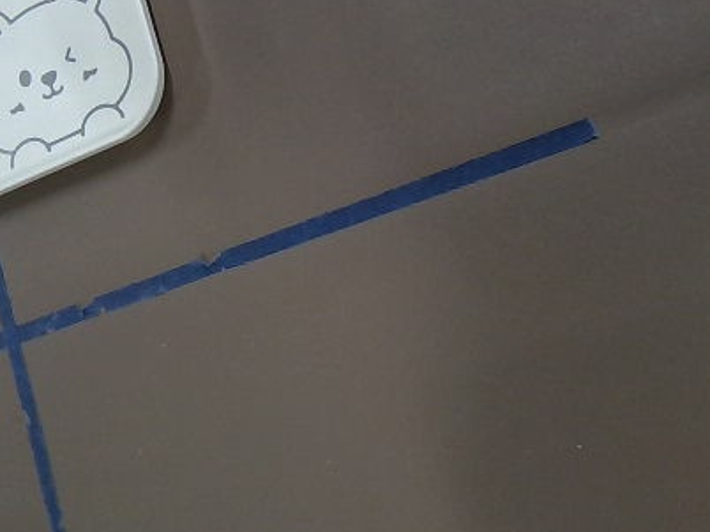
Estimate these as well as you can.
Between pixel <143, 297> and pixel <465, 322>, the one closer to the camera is pixel <465, 322>.
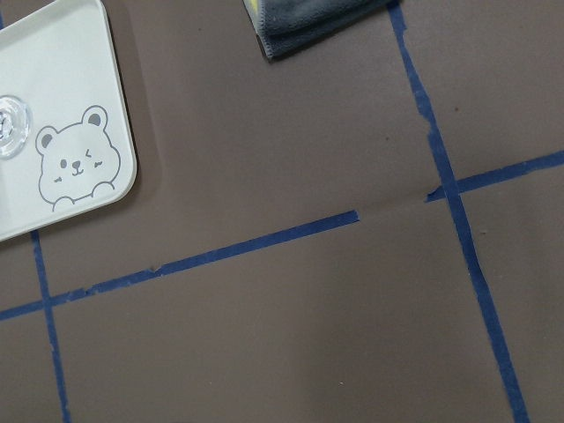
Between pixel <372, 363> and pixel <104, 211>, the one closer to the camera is pixel <372, 363>.
